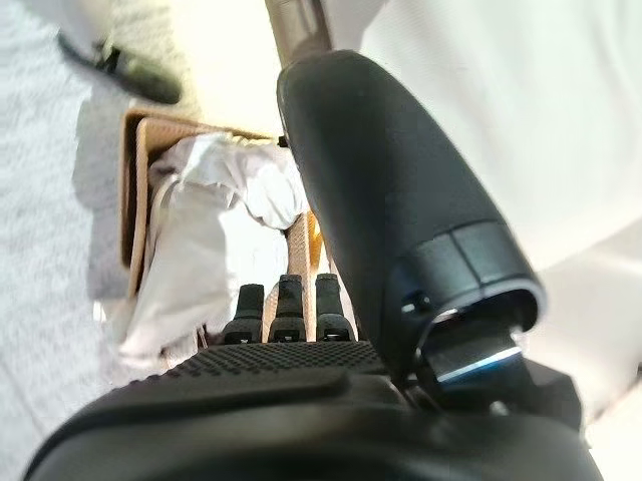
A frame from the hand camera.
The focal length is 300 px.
viewer distance to pixel (x=79, y=398) ... 893 mm
measured depth of pixel (x=61, y=56) ... 653 mm
true distance pixel (x=458, y=137) to pixel (x=61, y=56) ... 824 mm
pixel (x=458, y=137) depth from viewpoint ... 471 mm
Euclidean pixel (x=79, y=398)–pixel (x=151, y=62) ... 957 mm
camera-to-pixel (x=151, y=62) distance ... 735 mm
